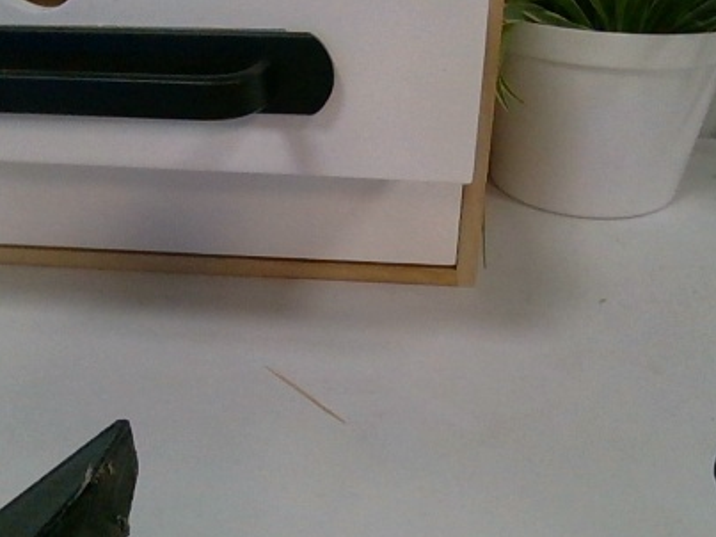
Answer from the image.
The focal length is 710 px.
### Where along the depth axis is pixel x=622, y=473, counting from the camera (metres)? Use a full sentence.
The camera is separated from pixel x=622, y=473 by 0.294 metres.

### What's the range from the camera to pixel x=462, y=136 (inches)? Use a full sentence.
The camera is separated from pixel x=462, y=136 by 10.3 inches.

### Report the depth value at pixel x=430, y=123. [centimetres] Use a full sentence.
Pixel x=430, y=123 has a depth from the camera of 25.9 centimetres.

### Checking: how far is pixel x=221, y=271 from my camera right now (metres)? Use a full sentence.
From where the picture was taken, pixel x=221, y=271 is about 0.428 metres away.

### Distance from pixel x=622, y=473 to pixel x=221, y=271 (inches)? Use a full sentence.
The vector from pixel x=221, y=271 to pixel x=622, y=473 has a length of 9.9 inches.

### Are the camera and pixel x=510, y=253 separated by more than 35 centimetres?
yep

